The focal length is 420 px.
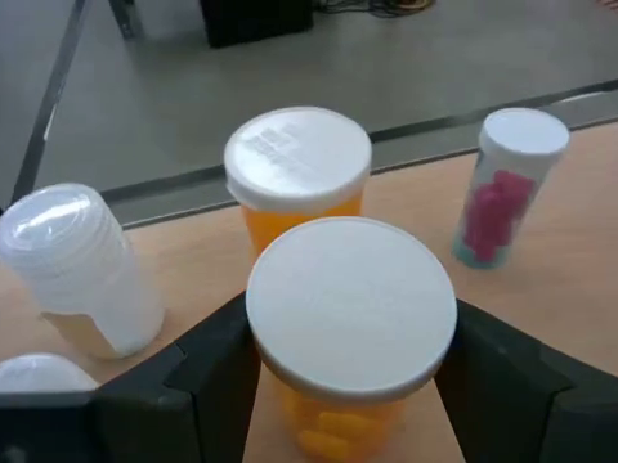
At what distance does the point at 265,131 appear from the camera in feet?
0.441

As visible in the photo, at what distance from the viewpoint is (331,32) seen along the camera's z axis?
7.565 ft

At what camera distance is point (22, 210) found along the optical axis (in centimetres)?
12.1

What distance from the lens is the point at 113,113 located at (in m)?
1.917

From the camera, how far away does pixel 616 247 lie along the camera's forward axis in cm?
17.9

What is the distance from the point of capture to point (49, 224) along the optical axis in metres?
0.118

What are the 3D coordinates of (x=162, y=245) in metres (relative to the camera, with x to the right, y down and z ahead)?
(-0.067, 0.006, 0.192)

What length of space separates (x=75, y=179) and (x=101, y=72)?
2.817 ft

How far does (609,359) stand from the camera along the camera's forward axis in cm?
14.7

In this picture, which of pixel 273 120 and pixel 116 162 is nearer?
pixel 273 120

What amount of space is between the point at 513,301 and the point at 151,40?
2.685 meters

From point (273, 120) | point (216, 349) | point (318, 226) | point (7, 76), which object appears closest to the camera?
point (216, 349)

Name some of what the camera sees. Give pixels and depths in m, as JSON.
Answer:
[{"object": "white cap", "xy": [352, 322], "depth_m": 0.086}, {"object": "shelf", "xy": [612, 283], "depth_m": 0.167}, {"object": "white bottle", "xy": [70, 264], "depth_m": 0.120}, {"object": "red-filled bottle", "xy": [505, 192], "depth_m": 0.143}]

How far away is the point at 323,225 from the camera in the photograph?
0.338 feet

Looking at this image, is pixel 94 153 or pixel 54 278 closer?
pixel 54 278

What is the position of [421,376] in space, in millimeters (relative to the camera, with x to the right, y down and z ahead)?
(21, 28, 79)

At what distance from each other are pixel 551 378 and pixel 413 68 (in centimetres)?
214.7

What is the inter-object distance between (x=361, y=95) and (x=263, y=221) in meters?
1.874
